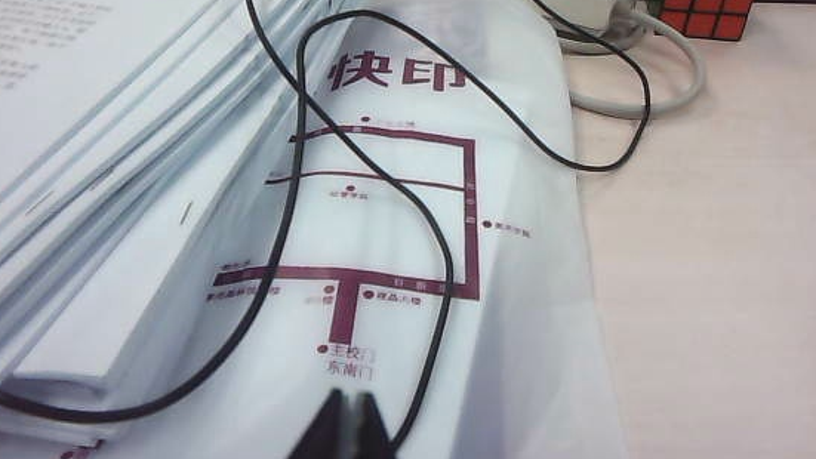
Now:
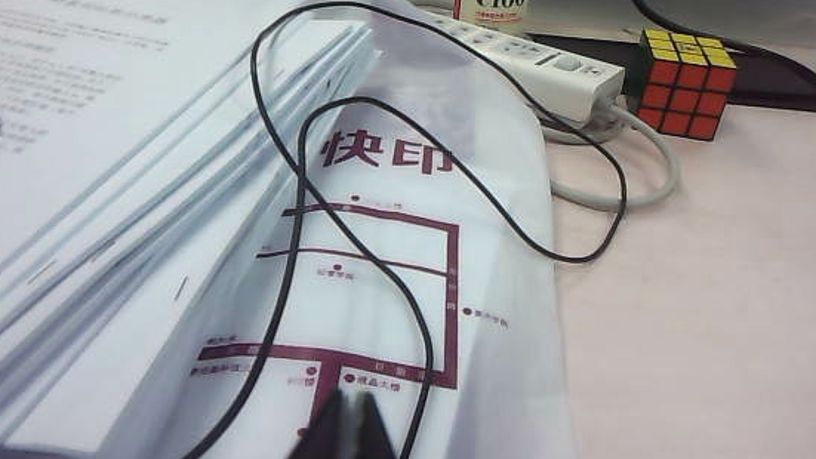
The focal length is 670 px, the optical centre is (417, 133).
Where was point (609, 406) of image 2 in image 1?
[639, 310]
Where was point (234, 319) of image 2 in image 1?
[249, 243]
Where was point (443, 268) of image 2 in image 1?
[460, 184]
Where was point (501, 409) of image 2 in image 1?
[526, 317]
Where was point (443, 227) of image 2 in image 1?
[458, 142]
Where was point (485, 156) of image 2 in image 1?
[499, 69]
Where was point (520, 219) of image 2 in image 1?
[539, 131]
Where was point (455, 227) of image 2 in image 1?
[471, 142]
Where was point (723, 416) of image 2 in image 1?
[759, 314]
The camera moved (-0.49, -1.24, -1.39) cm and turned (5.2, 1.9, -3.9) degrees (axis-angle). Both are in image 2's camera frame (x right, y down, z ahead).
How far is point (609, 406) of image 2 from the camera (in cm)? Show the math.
Same point in image 1: (639, 310)
Lens distortion: small
With the camera's turn undone = (639, 310) rotated by (-5.2, -1.9, 3.9) degrees = (606, 389)
Parallax in y = 389 − 406 = -17 px
Pixels from centre = 389 − 133 = 256 px
Depth = (focal length × move down − pixels from centre × move ahead) / parallax = (670 × (-1.24) − 256 × (-1.39)) / (-17) = (-830.8 − (-355.84)) / (-17) = -474.96 / (-17) = 27.9 cm
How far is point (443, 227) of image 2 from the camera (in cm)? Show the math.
Same point in image 1: (458, 142)
Lens distortion: small
With the camera's turn undone = (458, 142) rotated by (-5.2, -1.9, 3.9) degrees = (433, 205)
Parallax in y = 205 − 227 = -22 px
Pixels from centre = 205 − 133 = 72 px
Depth = (focal length × move down − pixels from centre × move ahead) / parallax = (670 × (-1.24) − 72 × (-1.39)) / (-22) = (-830.8 − (-100.08)) / (-22) = -730.72 / (-22) = 33.2 cm
